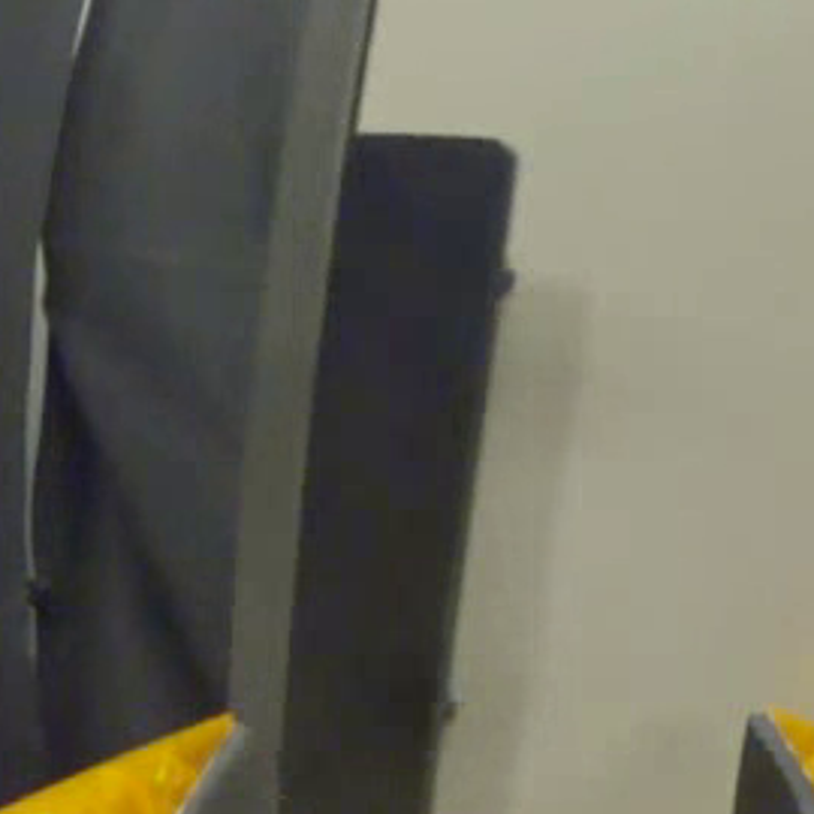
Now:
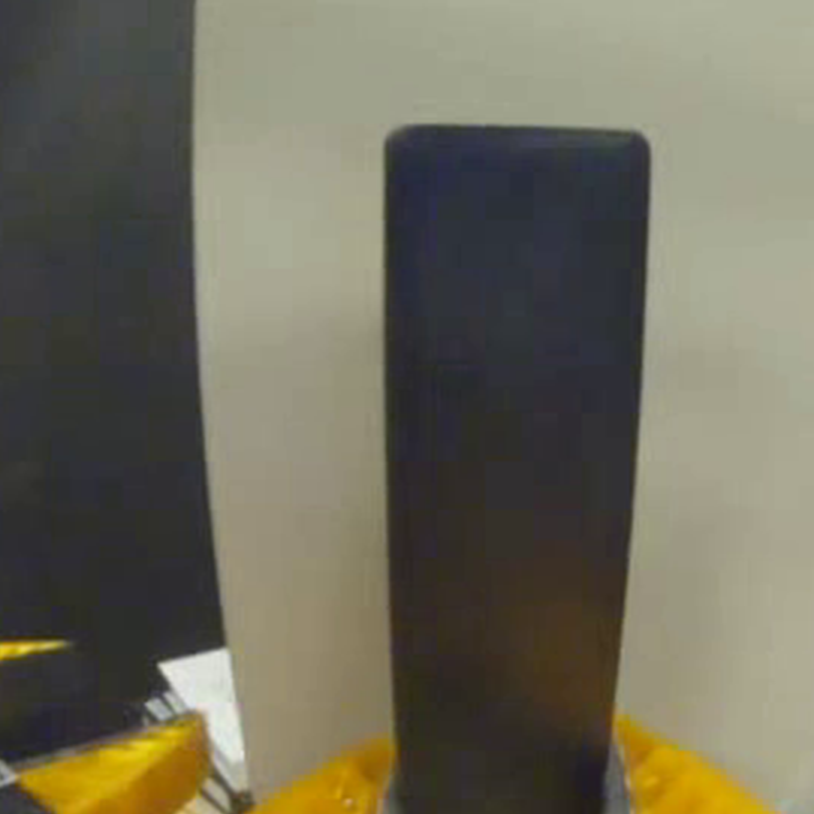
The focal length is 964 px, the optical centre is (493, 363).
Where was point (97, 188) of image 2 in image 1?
out of view
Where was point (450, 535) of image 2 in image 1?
moved
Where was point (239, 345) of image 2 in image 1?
moved
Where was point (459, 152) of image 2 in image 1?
moved
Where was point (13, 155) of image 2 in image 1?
out of view
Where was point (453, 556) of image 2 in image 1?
moved
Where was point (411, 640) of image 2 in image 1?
moved
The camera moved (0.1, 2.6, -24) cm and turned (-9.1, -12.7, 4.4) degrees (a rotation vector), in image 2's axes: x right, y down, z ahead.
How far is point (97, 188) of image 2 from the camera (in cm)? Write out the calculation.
In image 1: out of view, so can't triangulate
Estimated depth ≈ 101.7 cm
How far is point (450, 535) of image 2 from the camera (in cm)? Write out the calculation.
In image 1: it moved, so can't triangulate
Estimated depth ≈ 11.6 cm
